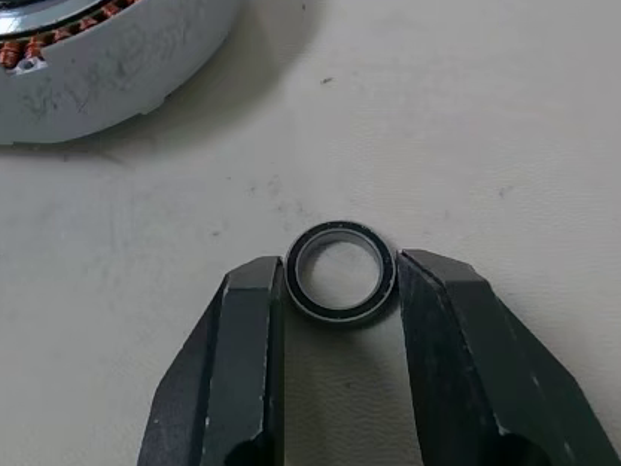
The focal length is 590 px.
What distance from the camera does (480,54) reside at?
13.5 cm

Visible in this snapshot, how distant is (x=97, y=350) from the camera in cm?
10.6

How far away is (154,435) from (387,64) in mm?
101

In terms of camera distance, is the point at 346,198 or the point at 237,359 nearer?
the point at 237,359

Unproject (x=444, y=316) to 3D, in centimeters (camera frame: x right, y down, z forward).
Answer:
(1.7, 1.1, 7.8)

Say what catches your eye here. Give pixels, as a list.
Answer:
- small dark metal ring (338,274)

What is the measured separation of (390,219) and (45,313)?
7.0 centimetres

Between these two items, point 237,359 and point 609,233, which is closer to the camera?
point 237,359

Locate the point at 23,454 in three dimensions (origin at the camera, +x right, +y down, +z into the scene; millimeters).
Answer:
(-49, 38, 98)

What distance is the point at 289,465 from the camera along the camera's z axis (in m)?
0.095

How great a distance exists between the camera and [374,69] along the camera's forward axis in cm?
13.5

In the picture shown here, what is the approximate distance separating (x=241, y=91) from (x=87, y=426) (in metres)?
0.079

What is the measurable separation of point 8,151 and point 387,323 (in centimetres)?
9.5

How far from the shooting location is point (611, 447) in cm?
6.4

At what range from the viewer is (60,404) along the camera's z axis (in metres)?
0.102

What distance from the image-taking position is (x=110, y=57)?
0.369ft

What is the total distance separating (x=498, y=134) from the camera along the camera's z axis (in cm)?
12.3
